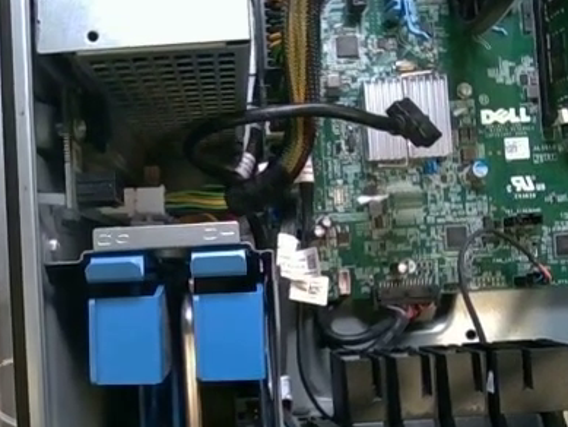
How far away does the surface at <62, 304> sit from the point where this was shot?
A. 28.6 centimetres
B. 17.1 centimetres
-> B. 17.1 centimetres
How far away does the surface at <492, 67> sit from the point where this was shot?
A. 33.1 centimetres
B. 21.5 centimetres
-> A. 33.1 centimetres
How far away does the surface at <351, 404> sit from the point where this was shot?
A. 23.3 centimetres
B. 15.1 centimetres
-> A. 23.3 centimetres
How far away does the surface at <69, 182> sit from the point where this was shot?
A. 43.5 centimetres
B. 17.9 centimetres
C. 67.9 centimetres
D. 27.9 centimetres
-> B. 17.9 centimetres
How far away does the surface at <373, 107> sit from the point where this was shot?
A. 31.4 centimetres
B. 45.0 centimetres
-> A. 31.4 centimetres
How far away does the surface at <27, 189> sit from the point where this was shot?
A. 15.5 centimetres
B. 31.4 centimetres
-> A. 15.5 centimetres
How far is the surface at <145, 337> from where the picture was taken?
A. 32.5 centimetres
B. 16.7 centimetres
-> B. 16.7 centimetres
